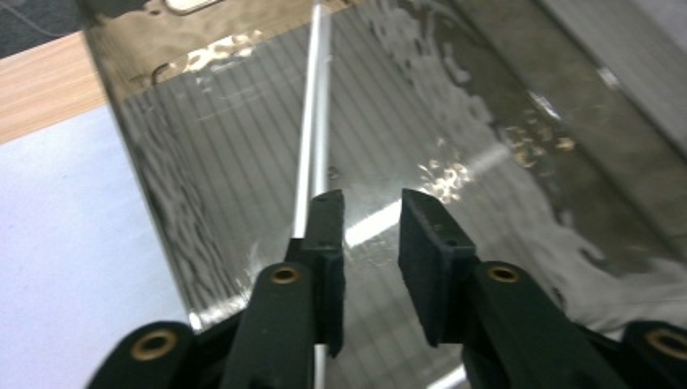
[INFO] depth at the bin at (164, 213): 0.131 m.
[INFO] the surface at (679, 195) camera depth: 0.135 m.
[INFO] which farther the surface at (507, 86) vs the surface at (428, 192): The surface at (428, 192).
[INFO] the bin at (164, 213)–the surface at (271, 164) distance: 0.088 m.
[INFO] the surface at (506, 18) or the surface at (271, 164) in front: The surface at (506, 18).
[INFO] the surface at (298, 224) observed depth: 0.194 m.
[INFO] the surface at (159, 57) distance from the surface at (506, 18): 0.212 m.
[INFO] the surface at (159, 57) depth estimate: 0.232 m.
